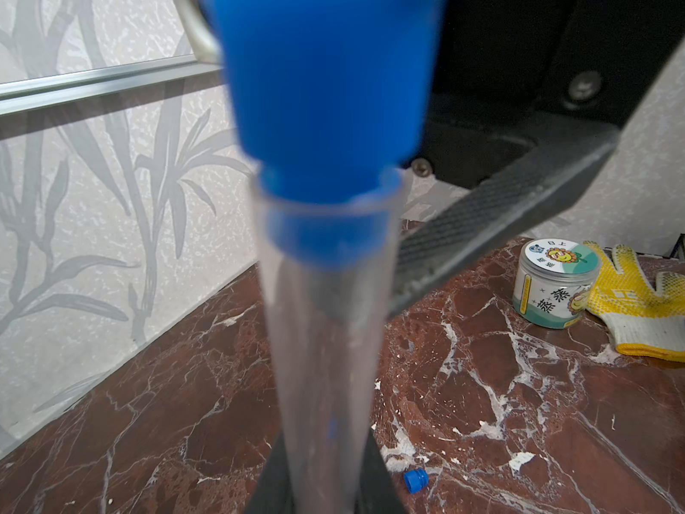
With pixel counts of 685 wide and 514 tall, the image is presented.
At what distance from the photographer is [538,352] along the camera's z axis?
388 millimetres

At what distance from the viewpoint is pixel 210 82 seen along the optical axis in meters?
0.559

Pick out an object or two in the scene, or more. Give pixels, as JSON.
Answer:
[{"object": "clear test tube", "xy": [323, 356]}, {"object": "blue stopper", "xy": [327, 90]}]

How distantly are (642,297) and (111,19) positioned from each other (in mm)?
864

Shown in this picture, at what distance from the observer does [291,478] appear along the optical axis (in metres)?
0.065

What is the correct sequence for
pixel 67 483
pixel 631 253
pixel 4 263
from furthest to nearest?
pixel 631 253, pixel 4 263, pixel 67 483

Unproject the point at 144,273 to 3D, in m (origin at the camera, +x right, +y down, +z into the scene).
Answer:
(-0.374, 0.029, 0.521)

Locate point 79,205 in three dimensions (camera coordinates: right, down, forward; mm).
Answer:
(-416, -75, 429)

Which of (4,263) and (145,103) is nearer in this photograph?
(4,263)

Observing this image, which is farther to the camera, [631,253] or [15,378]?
[631,253]

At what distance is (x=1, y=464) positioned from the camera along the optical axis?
366 millimetres

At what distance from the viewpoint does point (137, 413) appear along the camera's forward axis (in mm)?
398

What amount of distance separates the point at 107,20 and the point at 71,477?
0.600m

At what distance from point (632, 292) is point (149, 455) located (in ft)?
2.242

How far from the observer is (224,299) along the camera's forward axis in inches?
22.70

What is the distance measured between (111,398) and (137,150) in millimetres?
382

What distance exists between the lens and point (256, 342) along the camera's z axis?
0.473m

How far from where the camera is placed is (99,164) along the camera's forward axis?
440 mm
